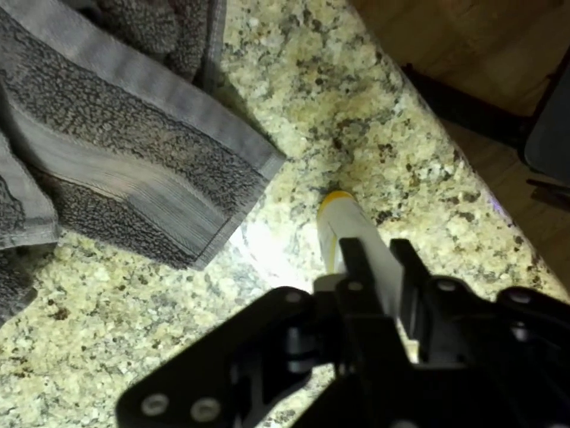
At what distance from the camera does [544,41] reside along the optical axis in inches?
40.97

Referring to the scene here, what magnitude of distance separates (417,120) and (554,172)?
0.206m

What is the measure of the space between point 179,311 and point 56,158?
0.132m

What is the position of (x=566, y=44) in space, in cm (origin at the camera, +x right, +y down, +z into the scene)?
(68.4, -41.2, 104.0)

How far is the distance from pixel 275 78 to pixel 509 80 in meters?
1.001

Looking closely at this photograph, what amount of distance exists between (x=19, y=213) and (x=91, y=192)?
0.124ft

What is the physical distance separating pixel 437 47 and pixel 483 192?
0.905 m

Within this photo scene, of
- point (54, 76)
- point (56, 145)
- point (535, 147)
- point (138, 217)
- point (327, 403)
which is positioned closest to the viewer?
point (327, 403)

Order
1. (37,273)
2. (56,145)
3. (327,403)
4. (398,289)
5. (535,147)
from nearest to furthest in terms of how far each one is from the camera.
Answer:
1. (327,403)
2. (398,289)
3. (56,145)
4. (37,273)
5. (535,147)

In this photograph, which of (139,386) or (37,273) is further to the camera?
(37,273)

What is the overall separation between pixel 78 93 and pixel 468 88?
1056mm

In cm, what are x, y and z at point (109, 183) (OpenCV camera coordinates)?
(-10.3, -1.8, 26.1)

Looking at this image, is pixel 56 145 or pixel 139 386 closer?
pixel 139 386

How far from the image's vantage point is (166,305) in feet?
1.012

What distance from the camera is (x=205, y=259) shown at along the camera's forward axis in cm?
28.8

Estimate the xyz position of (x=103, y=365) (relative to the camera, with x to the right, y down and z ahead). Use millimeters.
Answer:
(-132, 110, 322)

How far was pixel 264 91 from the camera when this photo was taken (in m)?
0.272

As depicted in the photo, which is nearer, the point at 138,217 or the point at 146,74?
the point at 146,74

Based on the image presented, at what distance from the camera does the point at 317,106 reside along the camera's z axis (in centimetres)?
27.2

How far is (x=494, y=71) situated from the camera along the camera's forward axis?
105.8 cm

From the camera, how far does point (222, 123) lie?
24.9 cm

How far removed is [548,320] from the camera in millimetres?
109

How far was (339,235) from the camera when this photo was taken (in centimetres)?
19.0
